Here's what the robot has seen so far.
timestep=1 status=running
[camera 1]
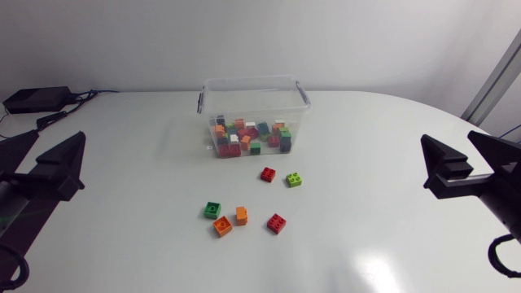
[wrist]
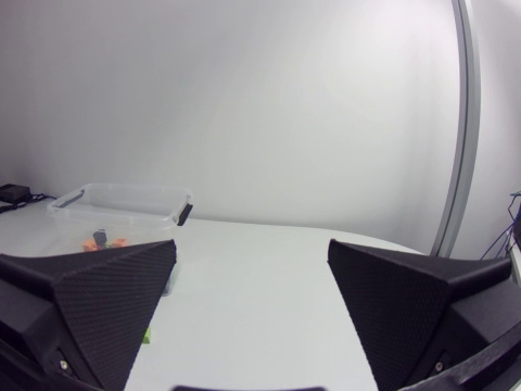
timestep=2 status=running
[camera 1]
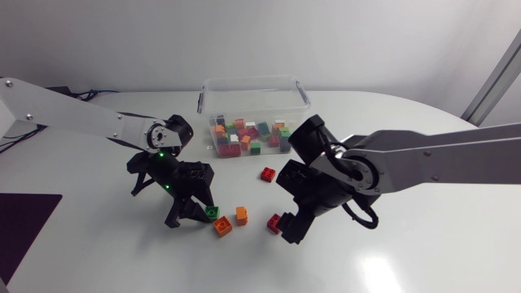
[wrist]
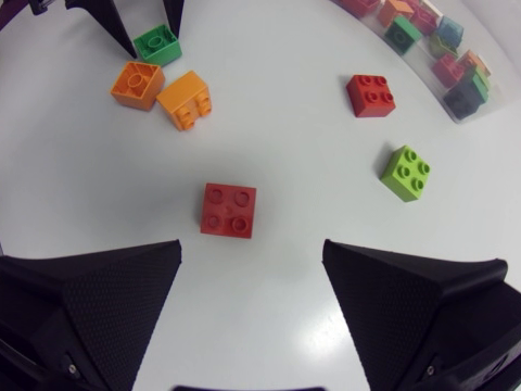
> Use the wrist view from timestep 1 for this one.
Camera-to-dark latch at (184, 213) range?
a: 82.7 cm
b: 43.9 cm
b: 43.9 cm
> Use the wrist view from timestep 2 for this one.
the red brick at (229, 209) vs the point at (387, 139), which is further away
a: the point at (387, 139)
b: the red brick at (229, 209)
a: the point at (387, 139)
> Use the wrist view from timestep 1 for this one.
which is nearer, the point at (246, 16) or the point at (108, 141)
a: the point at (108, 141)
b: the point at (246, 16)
b: the point at (246, 16)
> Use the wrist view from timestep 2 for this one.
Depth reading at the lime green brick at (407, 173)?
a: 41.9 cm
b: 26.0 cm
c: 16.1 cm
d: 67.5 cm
c: 16.1 cm
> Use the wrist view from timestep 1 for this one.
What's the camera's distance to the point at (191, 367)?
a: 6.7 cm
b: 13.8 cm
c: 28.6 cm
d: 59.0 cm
c: 28.6 cm
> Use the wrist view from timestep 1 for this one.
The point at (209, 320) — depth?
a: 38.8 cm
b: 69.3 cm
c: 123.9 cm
a: 38.8 cm
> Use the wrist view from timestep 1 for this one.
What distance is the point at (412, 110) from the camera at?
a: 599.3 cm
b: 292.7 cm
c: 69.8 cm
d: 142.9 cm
c: 69.8 cm
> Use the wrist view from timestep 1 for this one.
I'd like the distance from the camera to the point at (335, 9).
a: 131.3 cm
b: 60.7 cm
b: 60.7 cm
